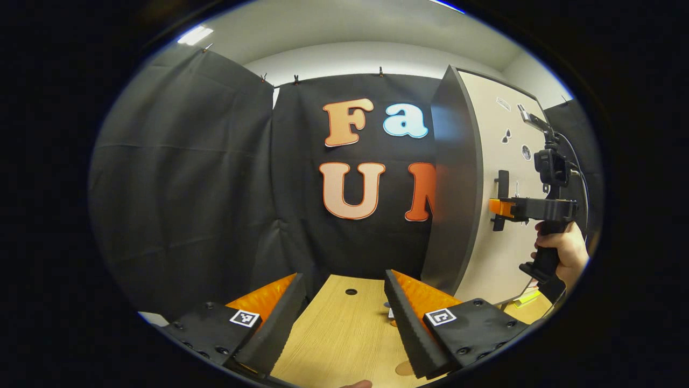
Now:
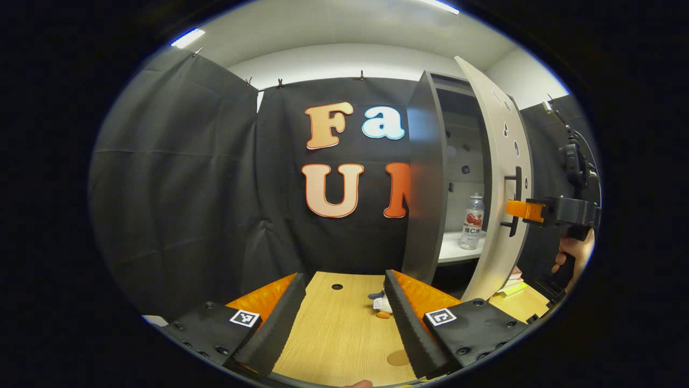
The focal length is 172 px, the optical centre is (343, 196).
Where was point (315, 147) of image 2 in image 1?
[333, 144]
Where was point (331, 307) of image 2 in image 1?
[343, 313]
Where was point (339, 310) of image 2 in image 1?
[352, 316]
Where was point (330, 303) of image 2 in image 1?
[343, 308]
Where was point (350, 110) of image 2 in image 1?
[370, 106]
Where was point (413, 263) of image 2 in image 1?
[436, 270]
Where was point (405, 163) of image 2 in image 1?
[429, 163]
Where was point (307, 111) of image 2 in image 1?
[325, 107]
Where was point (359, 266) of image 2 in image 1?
[375, 271]
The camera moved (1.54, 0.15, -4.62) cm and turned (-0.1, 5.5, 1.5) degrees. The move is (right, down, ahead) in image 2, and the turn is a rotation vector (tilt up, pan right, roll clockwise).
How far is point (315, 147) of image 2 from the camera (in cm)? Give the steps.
Match in image 1: (333, 144)
Lens distortion: too large to triangulate
Depth ≈ 88.1 cm
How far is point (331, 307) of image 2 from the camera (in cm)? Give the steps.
Match in image 1: (343, 313)
Lens distortion: too large to triangulate
Depth ≈ 56.2 cm
